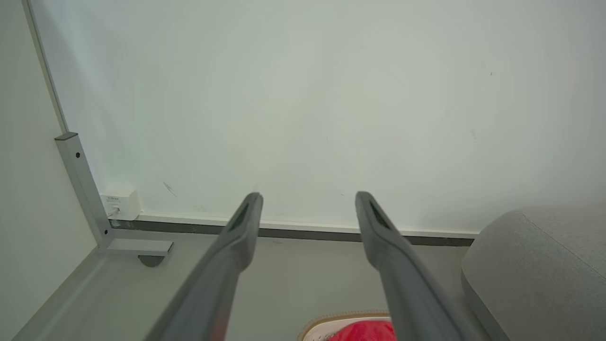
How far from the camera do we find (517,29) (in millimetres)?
540

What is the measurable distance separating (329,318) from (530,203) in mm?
876

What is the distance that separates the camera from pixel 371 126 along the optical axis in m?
0.649

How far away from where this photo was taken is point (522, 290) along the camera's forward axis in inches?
18.02

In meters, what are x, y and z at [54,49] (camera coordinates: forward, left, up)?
(0.520, 0.612, 0.323)

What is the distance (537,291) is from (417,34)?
0.612 m

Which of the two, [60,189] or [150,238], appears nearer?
[60,189]

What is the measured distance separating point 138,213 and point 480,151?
110.4 centimetres

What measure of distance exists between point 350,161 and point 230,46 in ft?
1.434

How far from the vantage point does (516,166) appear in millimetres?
731

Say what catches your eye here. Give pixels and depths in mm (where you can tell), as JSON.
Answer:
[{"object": "basket", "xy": [332, 320], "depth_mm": 446}, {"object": "clothing", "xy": [364, 331]}]

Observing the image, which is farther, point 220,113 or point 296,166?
point 296,166

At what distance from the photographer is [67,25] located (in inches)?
19.62

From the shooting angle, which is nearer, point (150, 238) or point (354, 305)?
point (354, 305)

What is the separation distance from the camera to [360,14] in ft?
1.708

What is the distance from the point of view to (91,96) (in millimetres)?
577

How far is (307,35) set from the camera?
1.764 ft

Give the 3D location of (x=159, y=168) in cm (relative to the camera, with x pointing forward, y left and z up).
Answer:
(68.2, 43.3, 3.6)
